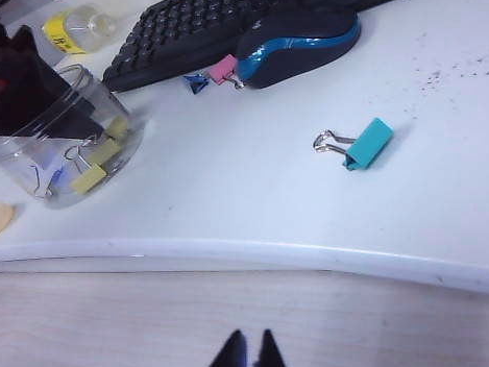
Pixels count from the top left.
The mouse stays put; if you carried the teal clip there, would you move it right or left across the image? Answer: left
Does the mouse need to move down or up in the image so that it reaches the teal clip? Answer: down
